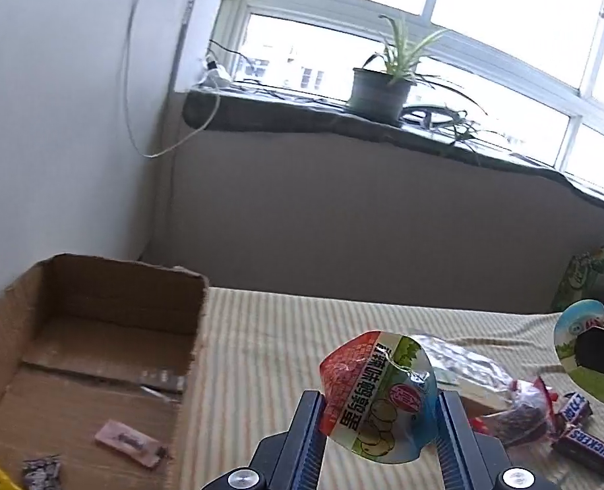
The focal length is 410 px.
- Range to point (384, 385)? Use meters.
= 0.104
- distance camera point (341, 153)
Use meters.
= 0.817
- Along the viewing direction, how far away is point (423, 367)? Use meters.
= 0.111
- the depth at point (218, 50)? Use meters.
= 1.318
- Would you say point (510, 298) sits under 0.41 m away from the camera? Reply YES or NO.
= NO.
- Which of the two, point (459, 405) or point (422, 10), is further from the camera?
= point (422, 10)
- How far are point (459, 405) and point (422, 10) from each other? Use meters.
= 1.679
